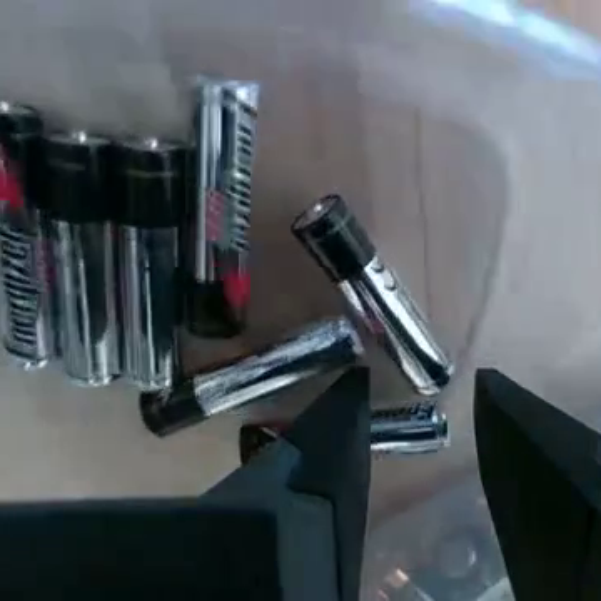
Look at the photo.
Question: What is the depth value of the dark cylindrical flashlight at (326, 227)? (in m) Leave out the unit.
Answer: 0.092

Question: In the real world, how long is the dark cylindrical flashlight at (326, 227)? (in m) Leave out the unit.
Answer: 0.043

